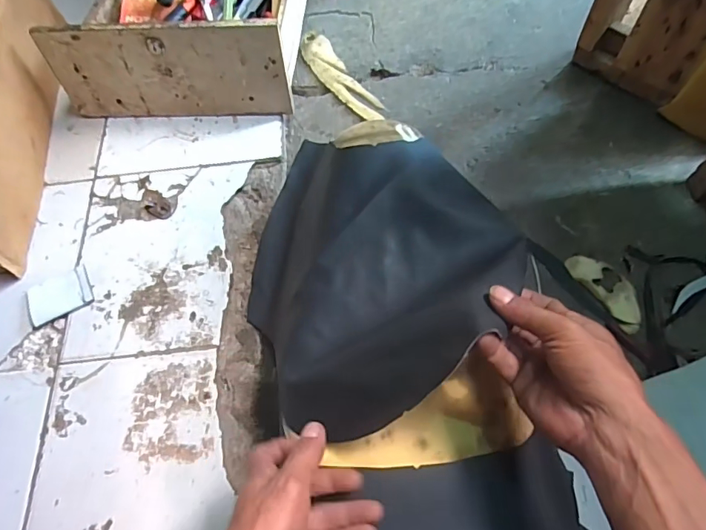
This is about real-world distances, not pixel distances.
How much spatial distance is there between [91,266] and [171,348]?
0.590ft

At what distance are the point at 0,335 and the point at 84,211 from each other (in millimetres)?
201

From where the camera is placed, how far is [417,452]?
433 mm

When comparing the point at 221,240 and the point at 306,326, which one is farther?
the point at 221,240

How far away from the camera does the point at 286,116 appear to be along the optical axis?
0.773m

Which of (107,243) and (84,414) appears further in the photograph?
(107,243)

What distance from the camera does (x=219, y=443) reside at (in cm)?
55.3

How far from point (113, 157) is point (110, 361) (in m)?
0.336

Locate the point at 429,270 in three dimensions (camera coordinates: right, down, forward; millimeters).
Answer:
(80, 6, 507)

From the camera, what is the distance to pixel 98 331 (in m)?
0.621

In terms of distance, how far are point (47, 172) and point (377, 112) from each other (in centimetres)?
52.5

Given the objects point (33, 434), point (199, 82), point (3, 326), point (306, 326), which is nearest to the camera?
point (306, 326)

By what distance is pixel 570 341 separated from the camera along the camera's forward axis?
1.085ft

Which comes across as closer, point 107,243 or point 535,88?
point 107,243

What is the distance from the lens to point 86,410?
578mm

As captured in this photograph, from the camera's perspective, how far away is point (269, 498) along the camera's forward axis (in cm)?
31.8

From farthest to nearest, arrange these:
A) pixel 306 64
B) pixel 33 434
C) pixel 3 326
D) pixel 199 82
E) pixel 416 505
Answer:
pixel 306 64 → pixel 199 82 → pixel 3 326 → pixel 33 434 → pixel 416 505

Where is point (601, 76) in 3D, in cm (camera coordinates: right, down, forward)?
(39.6, -30.1, 76.4)

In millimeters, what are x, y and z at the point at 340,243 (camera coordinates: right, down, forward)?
(-13, -23, 525)

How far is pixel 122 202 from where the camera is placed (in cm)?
71.9

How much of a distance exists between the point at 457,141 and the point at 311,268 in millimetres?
348

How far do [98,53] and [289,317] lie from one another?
0.497 metres

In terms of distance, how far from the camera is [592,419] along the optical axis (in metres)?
0.315
